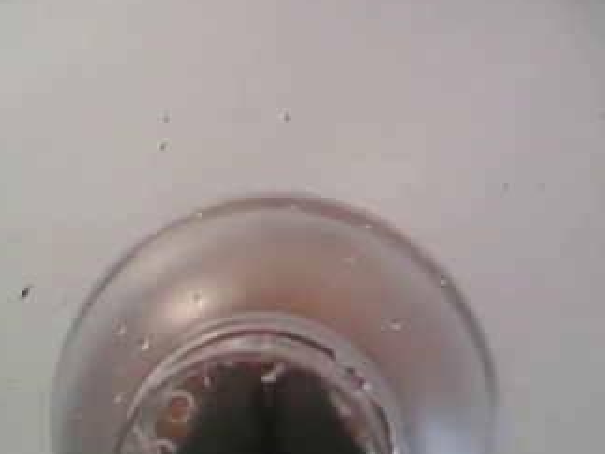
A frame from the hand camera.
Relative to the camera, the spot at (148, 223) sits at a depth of 13 inches.
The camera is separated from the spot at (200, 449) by 4 inches.
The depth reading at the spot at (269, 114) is 14 inches.
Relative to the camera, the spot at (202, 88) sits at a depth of 14 inches.
